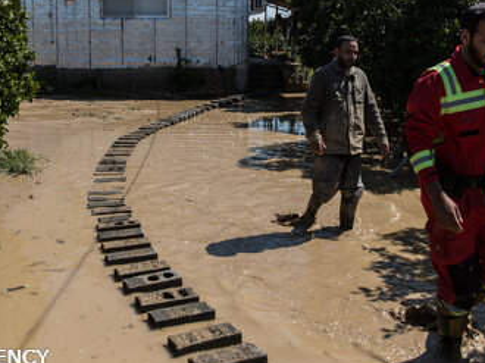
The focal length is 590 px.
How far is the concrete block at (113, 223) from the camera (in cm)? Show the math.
Opposite edges: (96, 225), (131, 219)
Real size ~ 39.2 cm
Apparent size = sqrt((131 - 96)**2 + (225 - 219)**2) = 36 px
Depth = focal length * real size / apparent size = 590 * 39.2 / 36 = 642.4 cm
